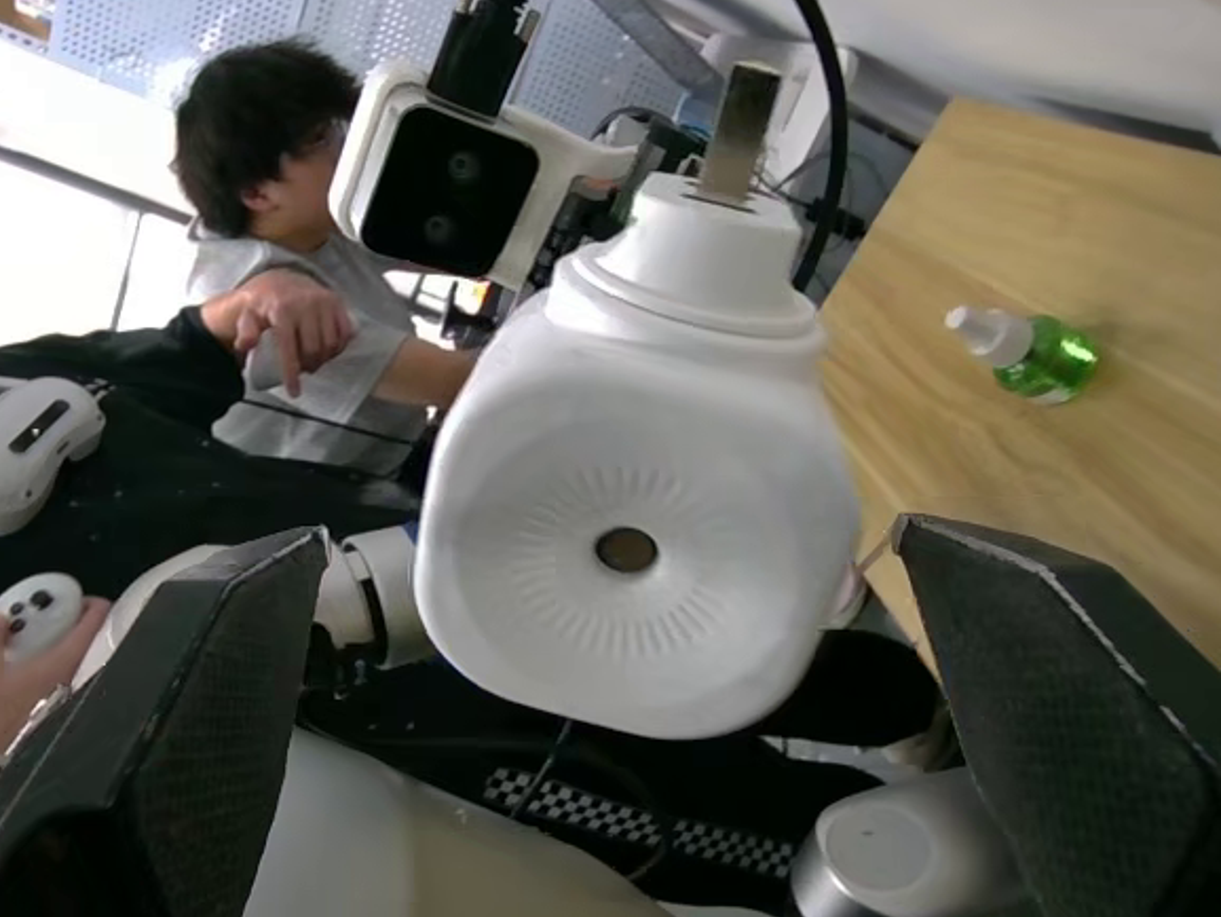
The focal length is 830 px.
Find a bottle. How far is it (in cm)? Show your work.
Pixel: (1044, 362)
Endpoints: (946, 317), (1088, 378)
Size in pixels = sqrt((1088 - 946)^2 + (378 - 317)^2) = 155 px
Actual size ≈ 7.9 cm
Distance = focal length * actual size / size in pixels = 830 * 7.9 / 155 = 42.3 cm
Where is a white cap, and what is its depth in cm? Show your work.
Pixel: (998, 337)
Endpoints: (960, 335), (1032, 340)
Size in pixels = sqrt((1032 - 960)^2 + (340 - 335)^2) = 72 px
Actual size ≈ 3.6 cm
Distance = focal length * actual size / size in pixels = 830 * 3.6 / 72 = 41.5 cm
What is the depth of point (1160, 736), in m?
0.061
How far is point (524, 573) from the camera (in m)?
0.115
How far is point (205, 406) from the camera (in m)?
0.879
